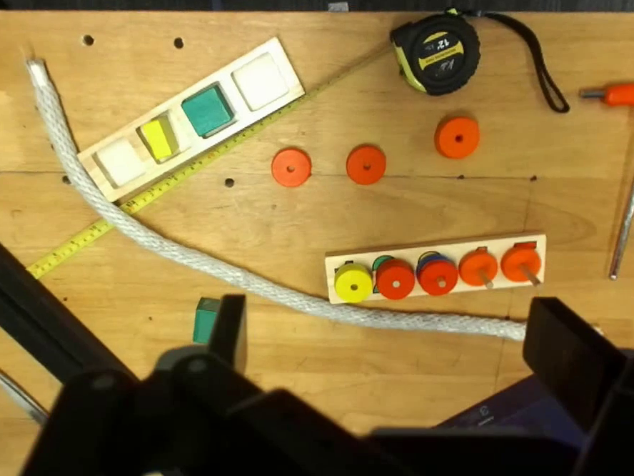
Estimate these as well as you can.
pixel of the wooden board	[259, 81]
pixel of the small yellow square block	[158, 139]
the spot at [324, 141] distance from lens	19.2 inches
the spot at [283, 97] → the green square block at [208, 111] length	2.6 inches
